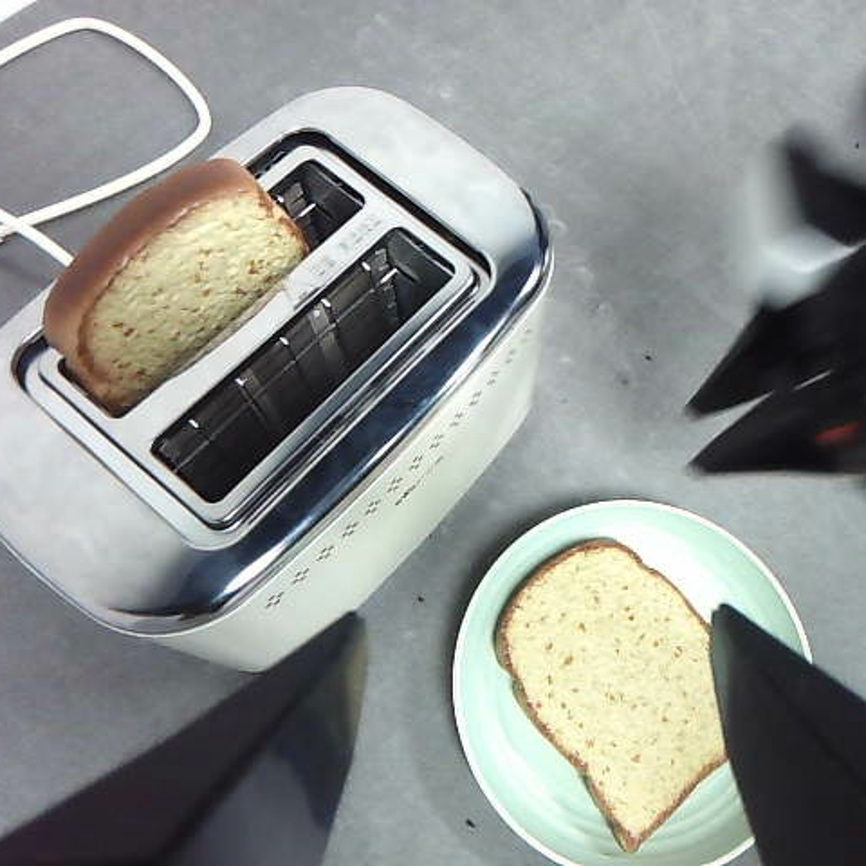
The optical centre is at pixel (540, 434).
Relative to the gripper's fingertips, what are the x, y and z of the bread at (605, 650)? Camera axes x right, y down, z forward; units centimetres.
(3.3, 8.5, 31.1)
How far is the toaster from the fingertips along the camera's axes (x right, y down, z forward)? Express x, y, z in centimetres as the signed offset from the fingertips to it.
(-12.3, 0.4, 18.6)
